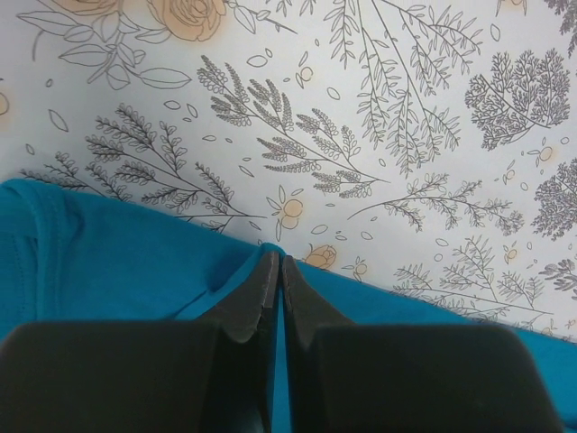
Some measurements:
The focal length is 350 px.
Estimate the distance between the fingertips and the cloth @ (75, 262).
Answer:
Roughly 9.6 cm
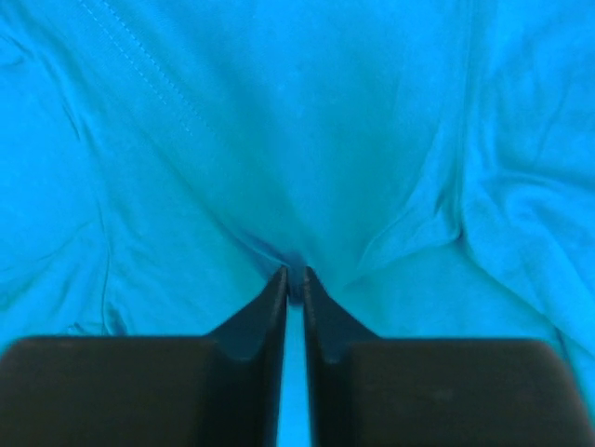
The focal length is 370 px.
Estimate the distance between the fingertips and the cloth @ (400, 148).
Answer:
Roughly 6.6 cm
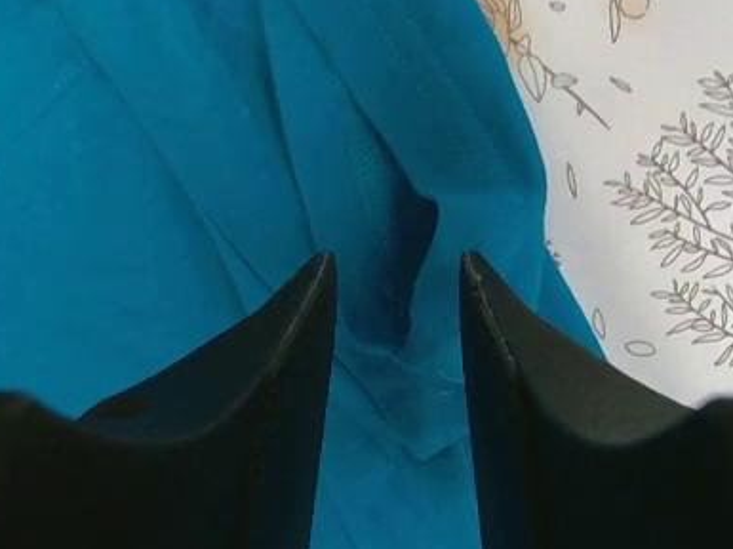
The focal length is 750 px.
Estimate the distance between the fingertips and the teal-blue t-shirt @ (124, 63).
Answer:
Roughly 8.5 cm
